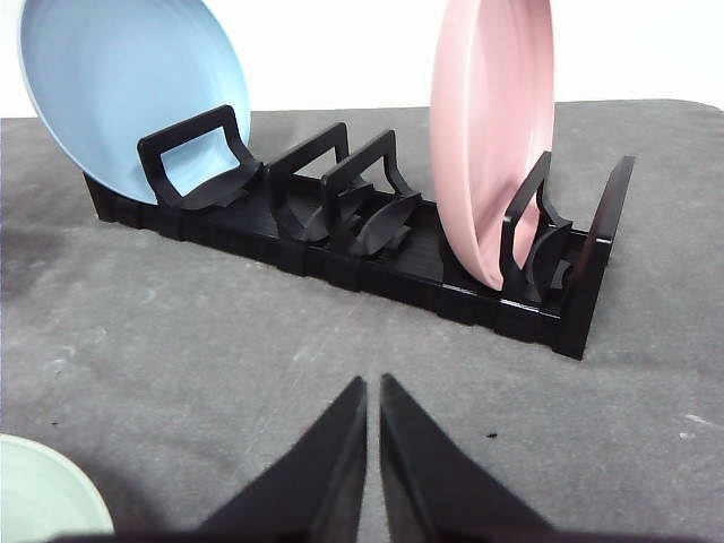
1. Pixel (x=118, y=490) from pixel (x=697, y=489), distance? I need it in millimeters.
The distance is about 258 millimeters.
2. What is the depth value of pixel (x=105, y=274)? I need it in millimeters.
It's 374 millimeters away.
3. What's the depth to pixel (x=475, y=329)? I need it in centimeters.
Somewhere near 31.5 centimeters.
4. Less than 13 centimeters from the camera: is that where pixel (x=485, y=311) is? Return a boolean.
False
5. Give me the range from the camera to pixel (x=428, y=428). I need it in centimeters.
Roughly 9.5 centimeters.
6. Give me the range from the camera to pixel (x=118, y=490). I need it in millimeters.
Somewhere near 231 millimeters.
